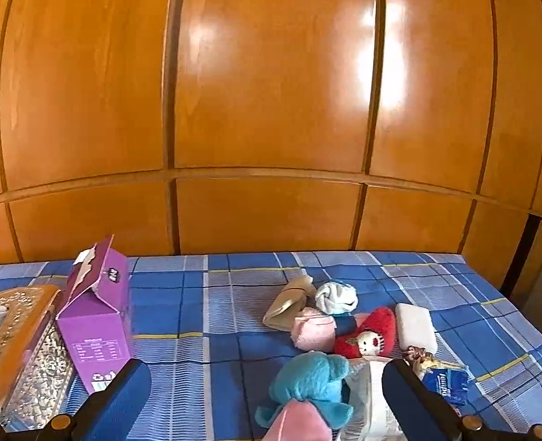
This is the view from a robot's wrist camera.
Report the depth value at the spot at (278, 270). I need it in inches. Answer: 20.4
The spot at (245, 278) nearer to the lens than the spot at (116, 312)? Answer: no
checking depth order, the spot at (422, 365) or the spot at (144, 132) nearer the camera? Answer: spot at (422, 365)
What's the camera depth reading for the spot at (120, 294) in inches? Answer: 9.6
Give me the range from the camera to the spot at (216, 406). I need it in inches. Answer: 10.0
The spot at (120, 294) and the spot at (116, 312): distance in inches? Answer: 1.1
